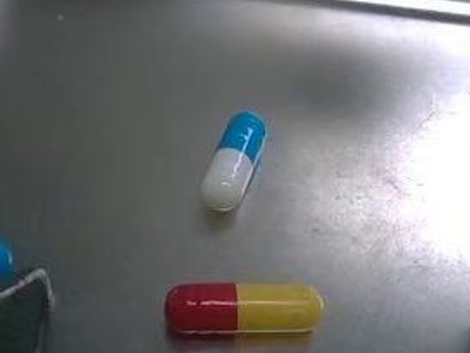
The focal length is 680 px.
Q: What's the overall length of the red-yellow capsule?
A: close to 0.9 inches
